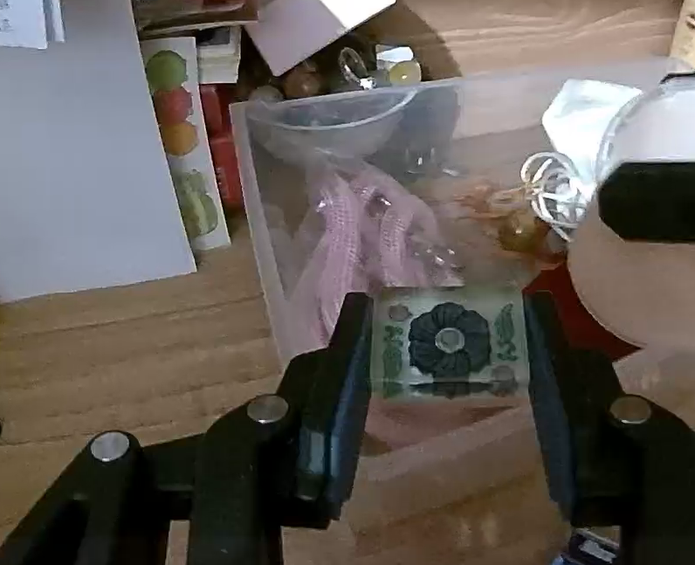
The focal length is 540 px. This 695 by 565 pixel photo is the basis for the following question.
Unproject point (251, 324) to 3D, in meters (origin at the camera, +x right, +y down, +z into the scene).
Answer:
(-0.043, 0.020, 0.238)

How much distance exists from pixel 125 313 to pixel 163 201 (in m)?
0.059

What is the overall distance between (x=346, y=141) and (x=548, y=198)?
0.323ft

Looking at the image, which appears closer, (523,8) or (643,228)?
(643,228)

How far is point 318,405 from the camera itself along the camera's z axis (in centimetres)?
8.9

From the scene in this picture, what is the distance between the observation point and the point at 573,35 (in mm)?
354

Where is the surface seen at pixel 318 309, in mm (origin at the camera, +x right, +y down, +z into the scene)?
(-9, 8, 166)

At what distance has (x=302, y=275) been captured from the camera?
175 millimetres

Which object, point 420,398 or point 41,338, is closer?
point 420,398

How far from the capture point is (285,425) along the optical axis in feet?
0.274

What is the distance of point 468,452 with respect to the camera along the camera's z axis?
0.124 meters

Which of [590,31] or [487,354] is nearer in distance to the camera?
[487,354]

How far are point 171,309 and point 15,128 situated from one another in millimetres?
107

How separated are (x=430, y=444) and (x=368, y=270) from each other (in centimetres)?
8.1

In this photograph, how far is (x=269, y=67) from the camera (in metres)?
0.246

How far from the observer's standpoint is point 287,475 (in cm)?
8.0

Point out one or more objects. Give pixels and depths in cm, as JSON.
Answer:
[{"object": "small flower-patterned block", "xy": [450, 347], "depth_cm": 11.3}]

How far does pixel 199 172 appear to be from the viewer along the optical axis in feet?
0.782
